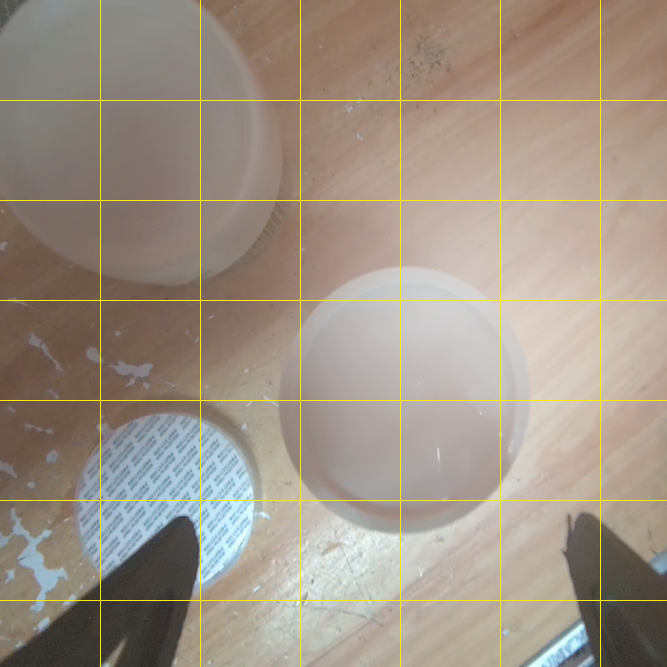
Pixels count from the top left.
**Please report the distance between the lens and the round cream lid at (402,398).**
roughly 5.0in

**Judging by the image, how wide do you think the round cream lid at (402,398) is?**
roughly 3.4in

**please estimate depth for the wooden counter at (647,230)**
roughly 8.0in

